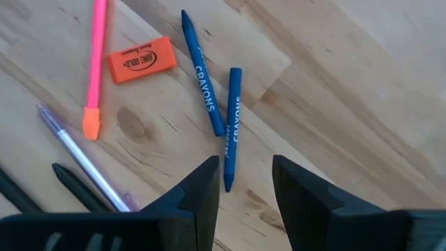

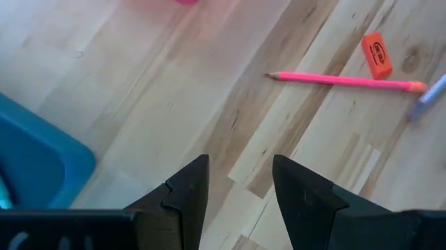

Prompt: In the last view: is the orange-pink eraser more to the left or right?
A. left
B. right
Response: B. right

